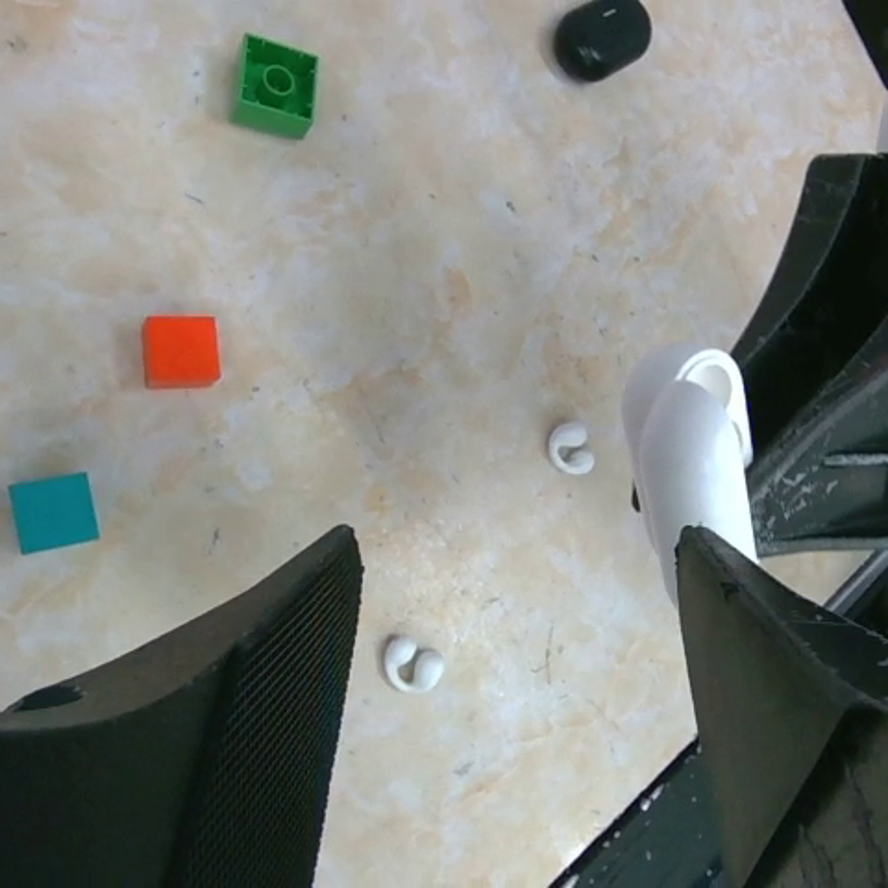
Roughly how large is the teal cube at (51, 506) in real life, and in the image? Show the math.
Actual span ≈ 2.5 cm
Edges: (46, 477), (60, 546)
Span in the image = √((60 − 46)² + (546 − 477)²) = 70 px
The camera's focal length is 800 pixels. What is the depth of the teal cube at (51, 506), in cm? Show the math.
Distance from the camera = focal length × actual span ÷ span in the image = 800 × 2.5 ÷ 70 = 28.6 cm
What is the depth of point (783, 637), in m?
0.09
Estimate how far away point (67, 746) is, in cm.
5.2
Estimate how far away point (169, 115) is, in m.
0.34
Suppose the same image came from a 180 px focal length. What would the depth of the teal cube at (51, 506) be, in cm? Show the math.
Distance from the camera = focal length × actual span ÷ span in the image = 180 × 2.5 ÷ 70 = 6.4 cm
